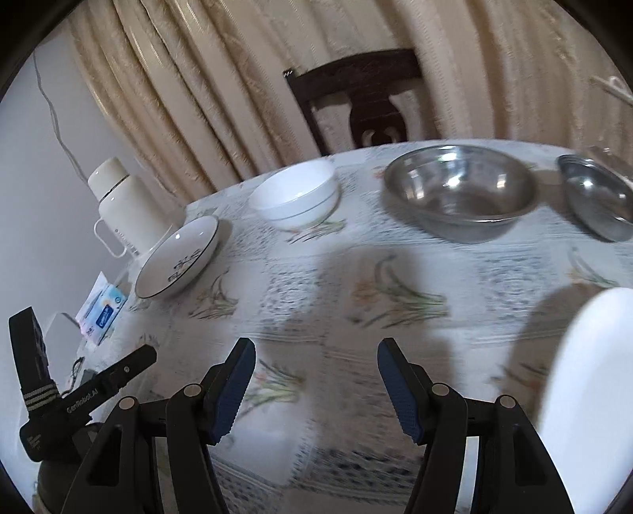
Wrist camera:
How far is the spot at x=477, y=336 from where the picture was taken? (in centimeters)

14.0 centimeters

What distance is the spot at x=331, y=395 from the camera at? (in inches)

6.0 inches

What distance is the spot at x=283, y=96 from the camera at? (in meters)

0.558 meters

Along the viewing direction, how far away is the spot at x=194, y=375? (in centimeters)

20.2 centimeters

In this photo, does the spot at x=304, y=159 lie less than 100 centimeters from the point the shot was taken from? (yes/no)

yes

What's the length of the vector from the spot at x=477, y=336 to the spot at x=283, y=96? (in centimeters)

73.8 centimeters

